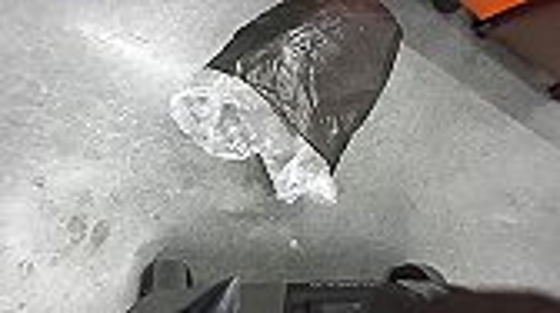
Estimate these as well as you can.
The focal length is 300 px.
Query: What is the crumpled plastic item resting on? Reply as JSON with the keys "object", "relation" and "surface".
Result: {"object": "crumpled plastic item", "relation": "on", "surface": "floor"}
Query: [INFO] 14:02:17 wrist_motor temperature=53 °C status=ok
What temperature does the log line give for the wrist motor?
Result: The log gives the wrist motor temperature as 53 °C.
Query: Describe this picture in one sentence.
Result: A crumpled piece of dark and clear plastic lies on a grey, scuffed floor, with part of a black gripper at the bottom and something orange in the top right corner.
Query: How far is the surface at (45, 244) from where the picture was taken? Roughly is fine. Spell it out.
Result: fifty-one centimetres
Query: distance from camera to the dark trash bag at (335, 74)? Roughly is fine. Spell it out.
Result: forty-nine centimetres
